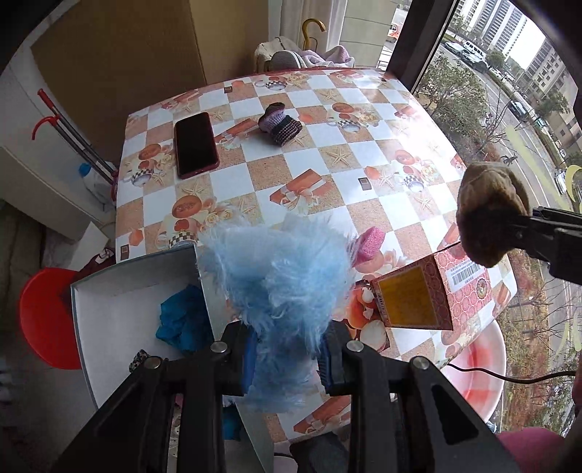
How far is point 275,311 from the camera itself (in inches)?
3.19

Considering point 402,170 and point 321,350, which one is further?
point 402,170

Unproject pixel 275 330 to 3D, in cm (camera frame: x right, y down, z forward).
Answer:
(-0.4, 3.3, 8.6)

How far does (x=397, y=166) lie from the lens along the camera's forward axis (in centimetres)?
38.3

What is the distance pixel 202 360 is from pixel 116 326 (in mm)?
327

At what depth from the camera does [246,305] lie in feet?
0.282

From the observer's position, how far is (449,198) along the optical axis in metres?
0.370

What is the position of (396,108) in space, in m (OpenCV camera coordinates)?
(0.286, -0.359, 0.440)

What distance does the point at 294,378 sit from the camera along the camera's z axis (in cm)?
10.1

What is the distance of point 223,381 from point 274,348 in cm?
3.1

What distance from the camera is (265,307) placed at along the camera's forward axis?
3.29 inches

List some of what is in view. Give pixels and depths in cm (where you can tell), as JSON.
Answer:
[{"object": "purple-and-dark knitted roll", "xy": [280, 126], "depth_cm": 33.9}, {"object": "red stool", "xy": [47, 317]}, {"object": "open white box", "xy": [120, 291], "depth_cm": 27.5}, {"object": "crumpled dark-blue cloth", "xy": [184, 320], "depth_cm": 24.2}, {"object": "table", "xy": [327, 164], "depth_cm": 37.2}, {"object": "dark phone", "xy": [196, 144], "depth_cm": 36.2}]

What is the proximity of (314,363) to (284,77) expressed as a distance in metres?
0.592

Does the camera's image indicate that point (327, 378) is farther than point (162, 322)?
No

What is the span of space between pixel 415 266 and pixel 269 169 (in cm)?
27.3

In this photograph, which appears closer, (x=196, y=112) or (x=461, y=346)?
(x=461, y=346)

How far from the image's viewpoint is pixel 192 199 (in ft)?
1.119

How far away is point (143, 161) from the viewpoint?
360mm
